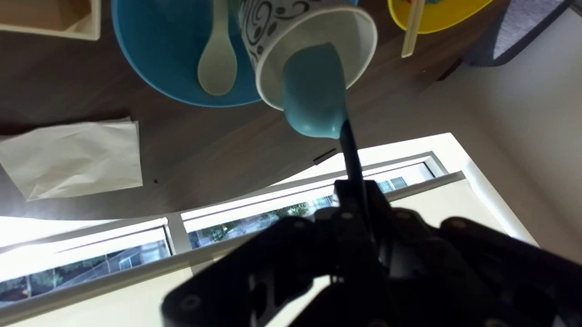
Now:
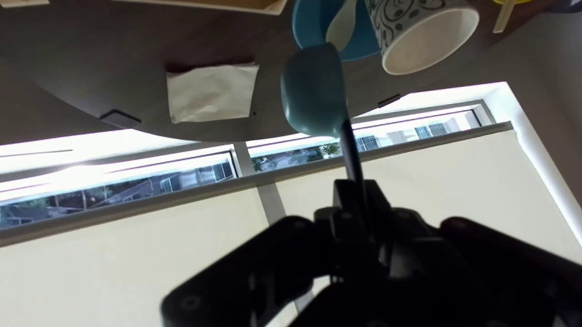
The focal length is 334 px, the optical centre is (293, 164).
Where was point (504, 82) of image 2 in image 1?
[449, 133]
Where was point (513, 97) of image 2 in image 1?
[460, 147]
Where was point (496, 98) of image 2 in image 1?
[444, 149]
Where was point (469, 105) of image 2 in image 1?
[420, 157]
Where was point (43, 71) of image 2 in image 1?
out of view
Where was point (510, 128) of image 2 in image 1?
[462, 177]
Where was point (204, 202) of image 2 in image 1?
[124, 293]
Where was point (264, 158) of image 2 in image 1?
[205, 230]
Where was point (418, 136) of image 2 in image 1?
hidden
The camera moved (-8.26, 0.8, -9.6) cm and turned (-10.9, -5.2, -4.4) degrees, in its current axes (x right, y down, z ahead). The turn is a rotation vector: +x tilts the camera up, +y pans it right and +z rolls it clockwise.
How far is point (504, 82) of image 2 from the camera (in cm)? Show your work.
Match in image 1: (449, 133)
Lens distortion: small
Without the rotation = (449, 133) rotated by (10.9, 5.2, 4.4) degrees = (499, 78)
Parallax in x = 499 - 504 = -5 px, too small to triangulate
Estimated depth ~ 152.0 cm
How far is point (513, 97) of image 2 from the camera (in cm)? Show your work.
Match in image 1: (460, 147)
Lens distortion: small
Without the rotation = (460, 147) rotated by (10.9, 5.2, 4.4) degrees = (508, 95)
Parallax in x = 508 - 513 = -5 px, too small to triangulate
Estimated depth ~ 150.5 cm
